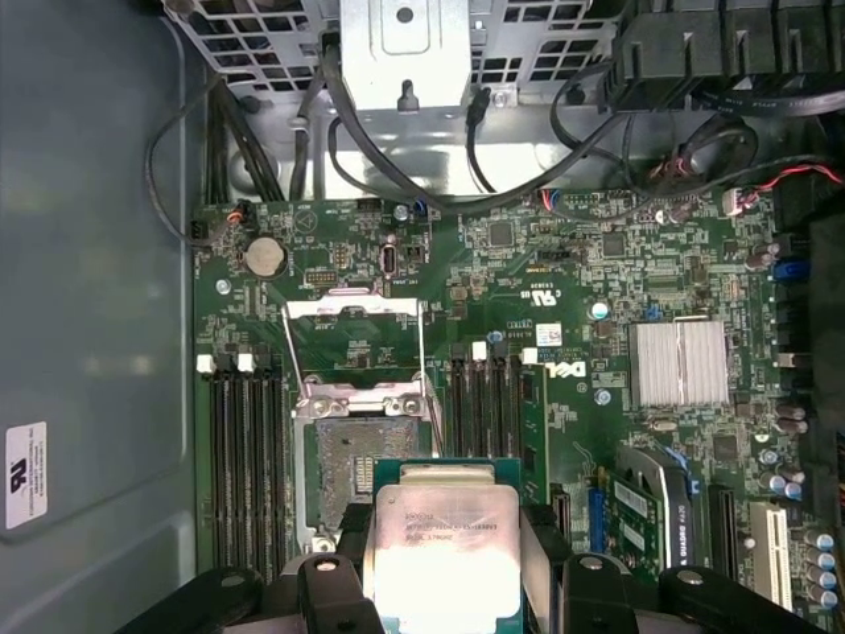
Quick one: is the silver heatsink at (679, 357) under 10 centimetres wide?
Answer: yes
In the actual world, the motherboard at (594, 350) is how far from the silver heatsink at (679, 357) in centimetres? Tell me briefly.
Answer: About 4.0 centimetres apart.
